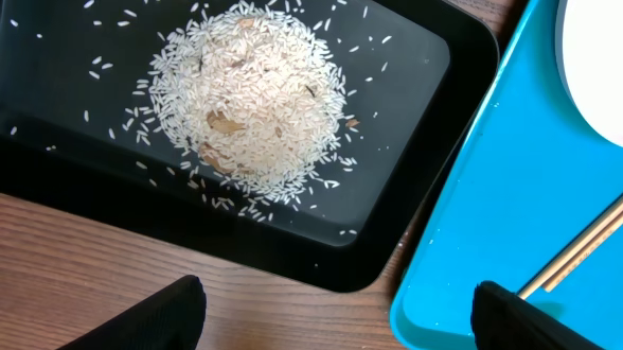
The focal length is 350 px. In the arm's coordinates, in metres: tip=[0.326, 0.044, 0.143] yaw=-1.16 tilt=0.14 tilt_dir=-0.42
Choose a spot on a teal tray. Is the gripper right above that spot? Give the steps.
Teal tray: at (498, 182)
Where the gripper would land: (316, 147)
Offset right in the image ≈ 0.136 m
Offset up in the image ≈ -0.031 m
Image right, in the arm's axes = (cos(yaw), sin(yaw)) = (cos(-1.16), sin(-1.16)) = (0.399, -0.917)
Image up, in the arm's axes = (-sin(yaw), cos(yaw)) = (0.917, 0.399)
Move = offset right * image right + offset up * image up = 0.136 * (0.399, -0.917) + (-0.031) * (0.917, 0.399) = (0.026, -0.137) m
Goal = tip + move = (0.326, 0.044) + (0.026, -0.137) = (0.352, -0.093) m
Distance to move = sqrt(0.026^2 + (-0.137)^2) = 0.139 m
Lined up (within 0.02 m)? 0.139 >= 0.02, so no
